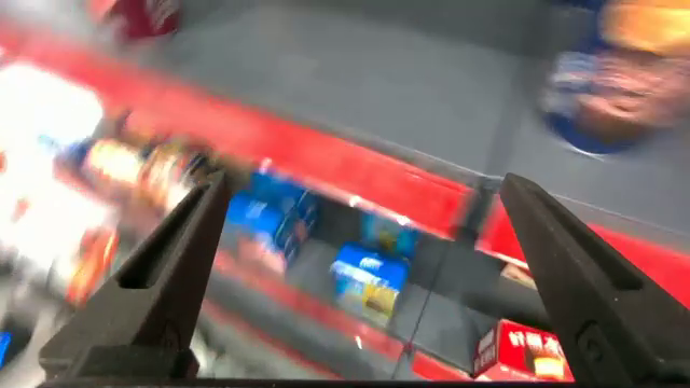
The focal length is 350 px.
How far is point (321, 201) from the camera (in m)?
0.639
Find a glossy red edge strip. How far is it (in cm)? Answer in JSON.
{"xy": [346, 170], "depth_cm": 24.5}
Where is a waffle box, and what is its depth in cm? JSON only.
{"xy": [370, 273], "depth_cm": 45.4}
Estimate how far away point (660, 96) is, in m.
0.176
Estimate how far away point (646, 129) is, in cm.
19.3
